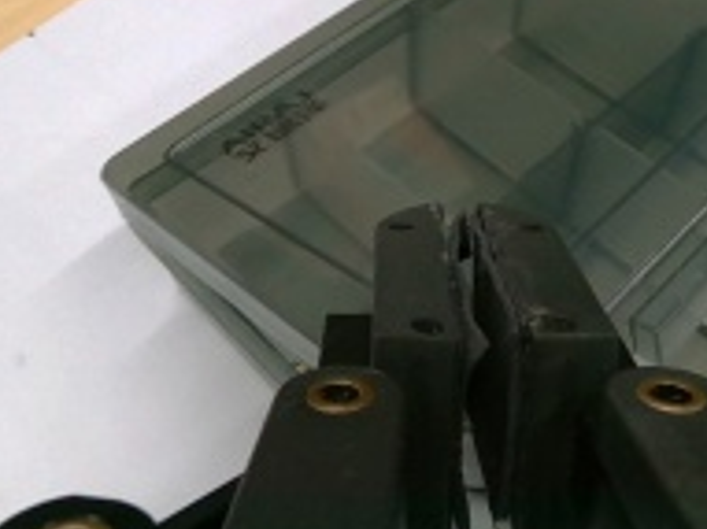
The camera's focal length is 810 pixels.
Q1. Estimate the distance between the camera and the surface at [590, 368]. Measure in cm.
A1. 8.4 cm

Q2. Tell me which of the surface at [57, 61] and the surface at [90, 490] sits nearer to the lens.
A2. the surface at [90, 490]

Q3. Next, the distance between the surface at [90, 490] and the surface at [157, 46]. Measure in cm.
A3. 16.0 cm

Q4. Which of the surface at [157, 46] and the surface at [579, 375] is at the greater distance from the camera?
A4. the surface at [157, 46]

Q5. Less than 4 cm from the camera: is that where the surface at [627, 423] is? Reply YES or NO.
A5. NO

